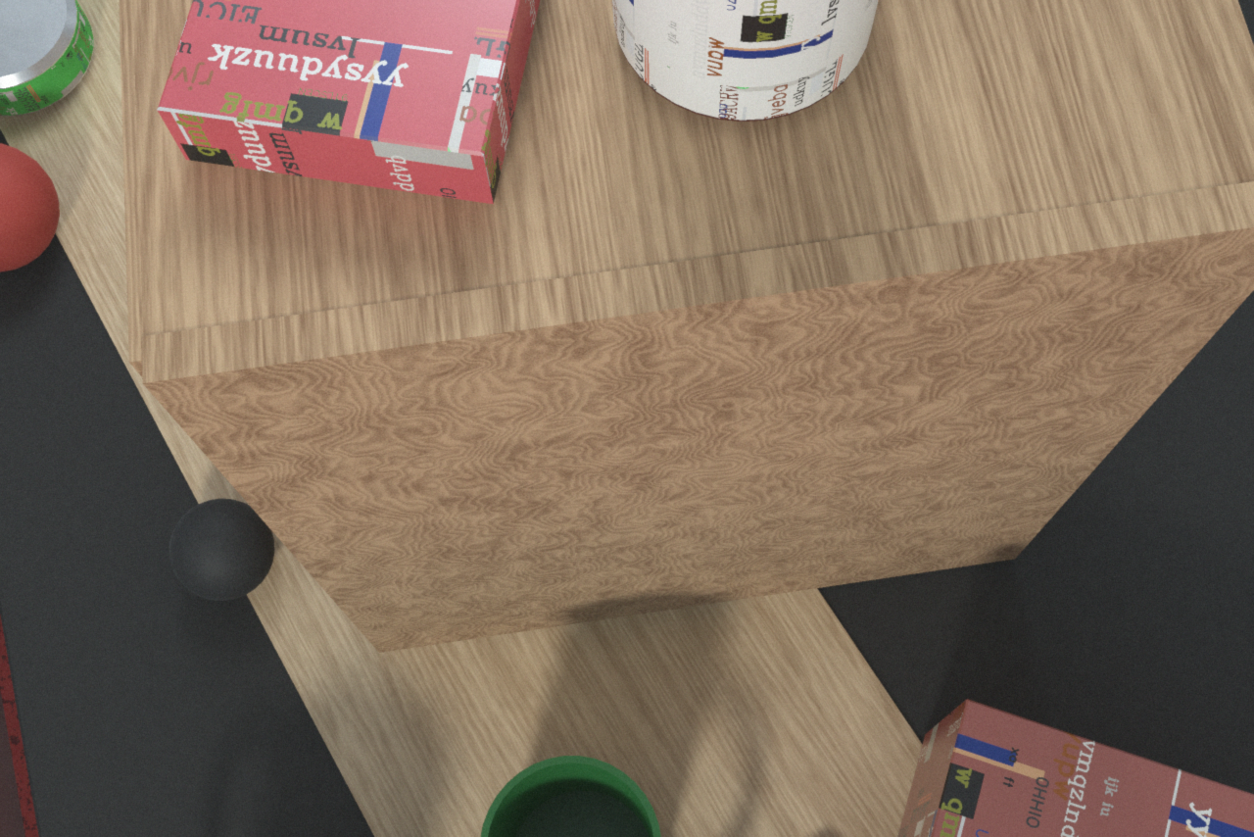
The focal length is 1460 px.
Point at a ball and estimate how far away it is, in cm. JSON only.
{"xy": [221, 549], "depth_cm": 68.8}
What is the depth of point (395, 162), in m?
0.389
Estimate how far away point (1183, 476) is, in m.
0.744
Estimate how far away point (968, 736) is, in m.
0.599
